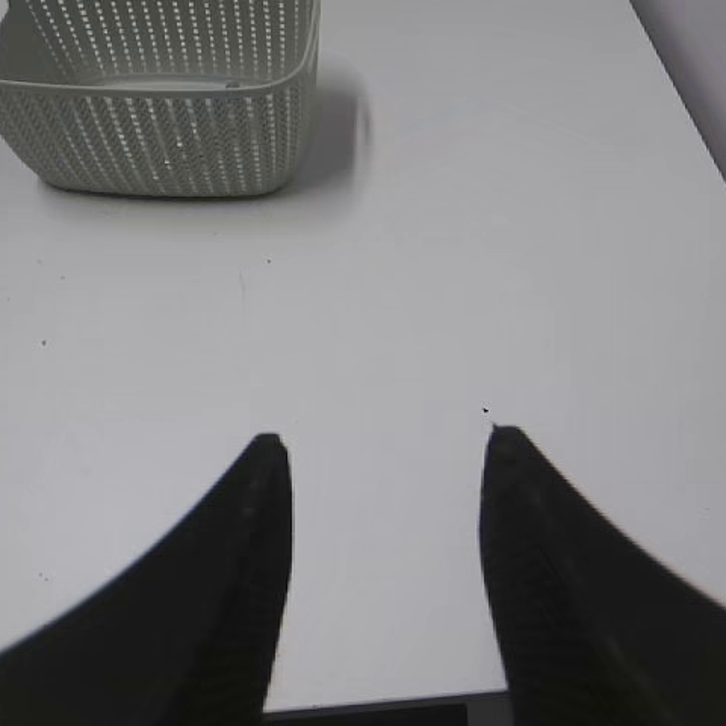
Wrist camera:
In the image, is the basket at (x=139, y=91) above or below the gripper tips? above
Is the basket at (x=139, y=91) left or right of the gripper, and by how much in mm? left by 129
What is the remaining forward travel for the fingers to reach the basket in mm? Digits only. 323
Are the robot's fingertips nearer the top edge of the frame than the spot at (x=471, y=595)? yes
